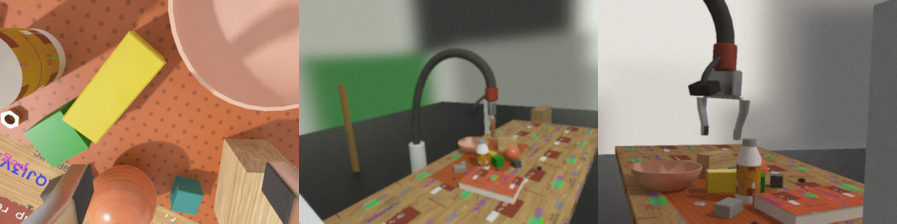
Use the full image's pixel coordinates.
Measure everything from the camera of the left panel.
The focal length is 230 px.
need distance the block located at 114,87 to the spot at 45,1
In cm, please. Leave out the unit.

10.0

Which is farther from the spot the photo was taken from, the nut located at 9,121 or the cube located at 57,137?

nut

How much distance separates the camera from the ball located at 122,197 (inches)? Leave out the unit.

7.5

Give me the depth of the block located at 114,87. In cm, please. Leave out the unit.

17.0

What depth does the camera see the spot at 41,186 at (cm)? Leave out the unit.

25.6

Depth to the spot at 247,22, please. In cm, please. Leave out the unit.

19.4

